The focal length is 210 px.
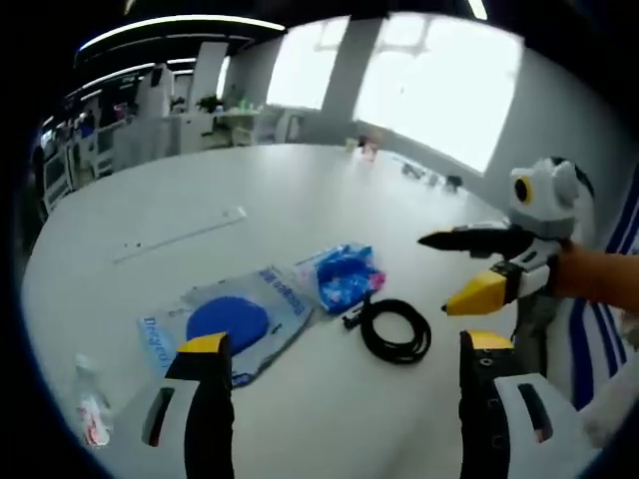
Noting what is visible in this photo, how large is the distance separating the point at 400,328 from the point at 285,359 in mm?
168

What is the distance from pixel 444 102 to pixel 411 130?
51.3cm

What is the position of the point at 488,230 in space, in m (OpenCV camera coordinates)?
(0.164, -0.018, 0.192)

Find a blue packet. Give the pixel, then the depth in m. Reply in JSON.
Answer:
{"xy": [346, 276], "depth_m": 0.327}

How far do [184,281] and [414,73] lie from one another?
104.23 inches

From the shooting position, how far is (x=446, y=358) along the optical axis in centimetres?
25.2

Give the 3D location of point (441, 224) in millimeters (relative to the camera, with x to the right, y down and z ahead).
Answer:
(343, -75, 651)

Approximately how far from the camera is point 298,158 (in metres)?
0.83

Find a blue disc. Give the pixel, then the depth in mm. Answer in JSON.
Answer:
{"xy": [230, 321], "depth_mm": 213}

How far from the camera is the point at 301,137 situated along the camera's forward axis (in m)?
2.89

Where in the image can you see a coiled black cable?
(396,332)

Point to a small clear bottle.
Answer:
(92, 409)

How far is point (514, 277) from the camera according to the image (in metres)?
0.11

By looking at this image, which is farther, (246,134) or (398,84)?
(246,134)

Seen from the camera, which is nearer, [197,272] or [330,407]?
[330,407]

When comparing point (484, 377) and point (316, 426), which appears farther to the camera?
point (316, 426)

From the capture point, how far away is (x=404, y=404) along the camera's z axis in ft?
0.63

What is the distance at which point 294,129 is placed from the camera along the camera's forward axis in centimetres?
251.4

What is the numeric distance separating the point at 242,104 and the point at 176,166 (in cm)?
308.6

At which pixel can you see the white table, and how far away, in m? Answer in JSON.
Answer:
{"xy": [290, 190], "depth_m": 0.555}

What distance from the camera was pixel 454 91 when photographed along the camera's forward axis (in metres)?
1.49

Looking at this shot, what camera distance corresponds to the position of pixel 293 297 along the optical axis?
260 millimetres

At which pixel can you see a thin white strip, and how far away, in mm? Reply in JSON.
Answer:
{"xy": [180, 235], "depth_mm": 310}
